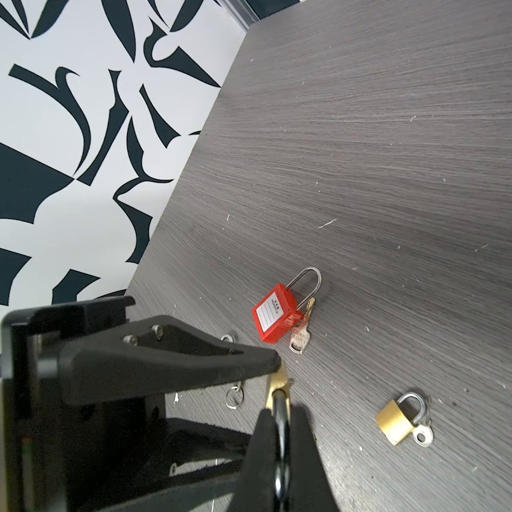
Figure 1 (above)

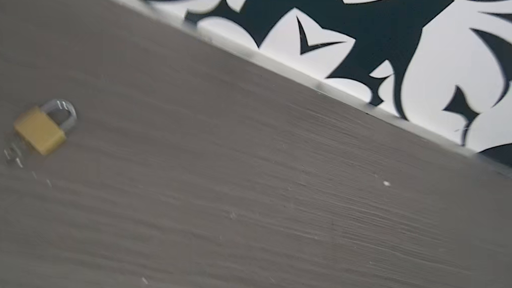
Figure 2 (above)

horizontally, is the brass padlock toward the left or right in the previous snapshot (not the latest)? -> right
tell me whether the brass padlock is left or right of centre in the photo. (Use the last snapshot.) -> left
